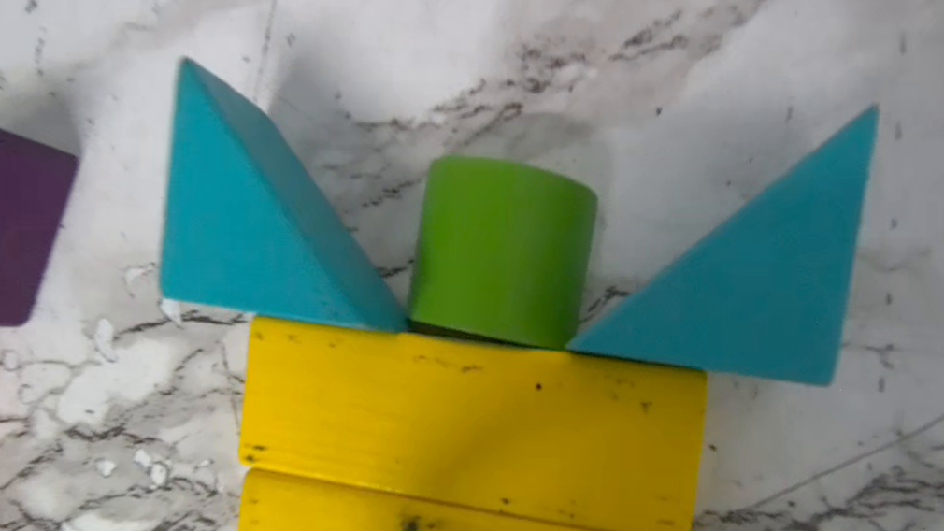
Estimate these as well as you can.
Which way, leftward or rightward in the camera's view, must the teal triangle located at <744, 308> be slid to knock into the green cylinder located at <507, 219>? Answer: leftward
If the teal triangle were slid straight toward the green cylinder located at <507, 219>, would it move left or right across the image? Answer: left
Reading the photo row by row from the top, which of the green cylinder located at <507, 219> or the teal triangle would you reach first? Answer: the green cylinder
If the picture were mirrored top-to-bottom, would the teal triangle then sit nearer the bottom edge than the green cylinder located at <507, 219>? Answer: no
